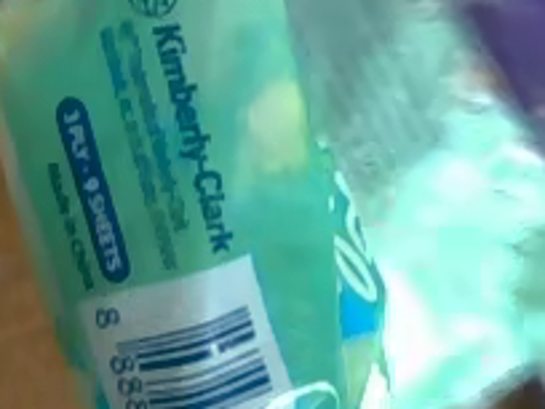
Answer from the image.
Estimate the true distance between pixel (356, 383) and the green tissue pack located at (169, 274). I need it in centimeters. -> 2.1 centimeters
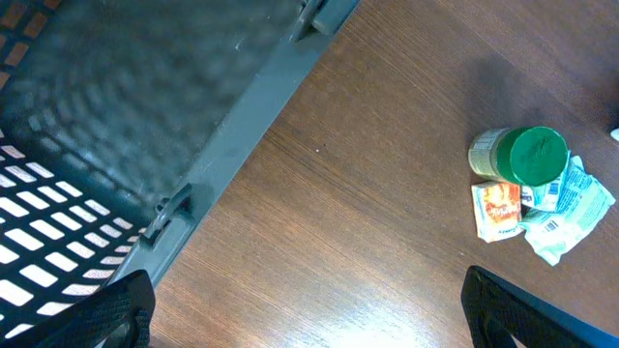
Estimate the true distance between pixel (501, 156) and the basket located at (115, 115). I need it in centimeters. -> 44.0 centimeters
